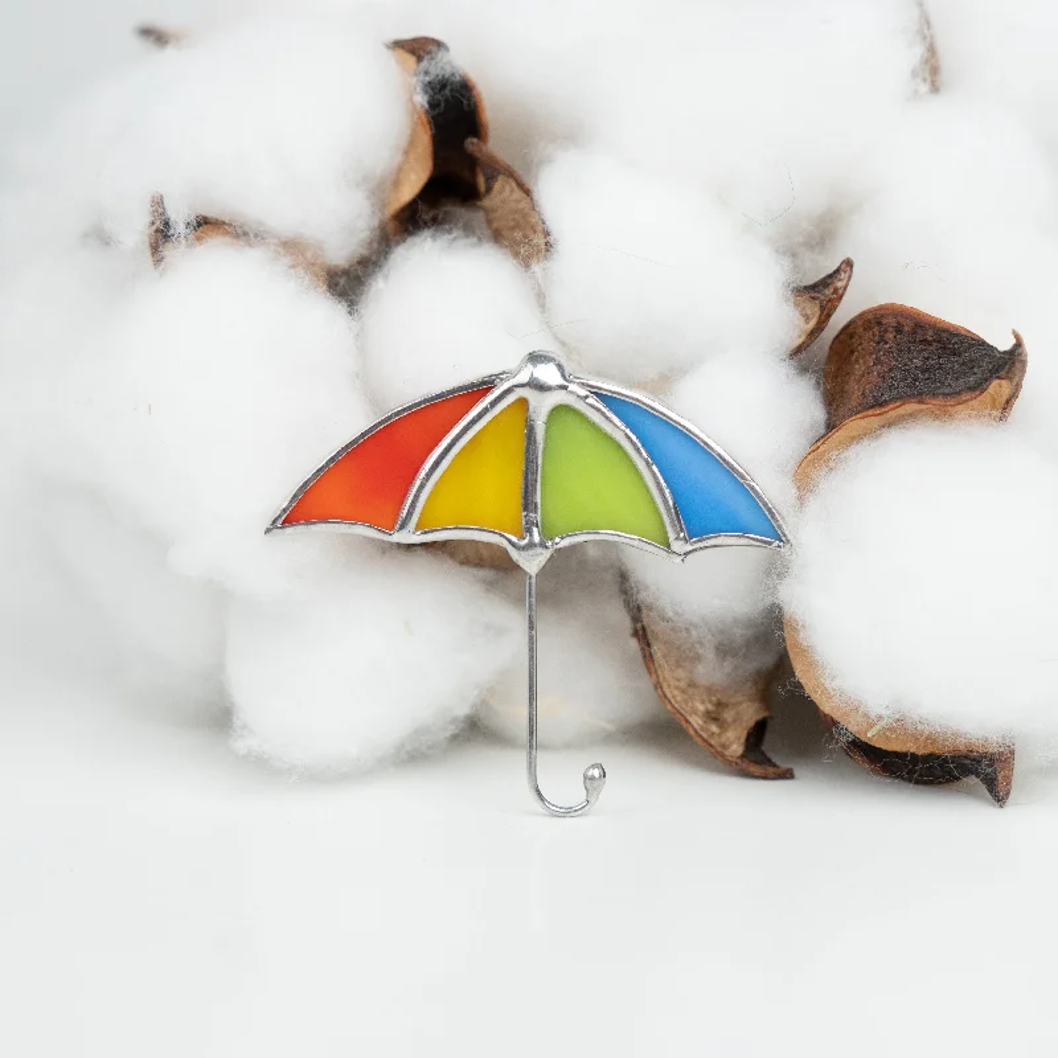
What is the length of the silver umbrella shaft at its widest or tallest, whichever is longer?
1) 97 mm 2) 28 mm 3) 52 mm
2

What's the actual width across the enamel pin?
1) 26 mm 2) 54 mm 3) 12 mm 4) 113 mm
2

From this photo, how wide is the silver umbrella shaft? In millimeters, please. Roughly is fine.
10 mm

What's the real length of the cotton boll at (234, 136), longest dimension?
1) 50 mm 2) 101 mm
1

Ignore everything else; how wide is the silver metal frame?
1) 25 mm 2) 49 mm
2

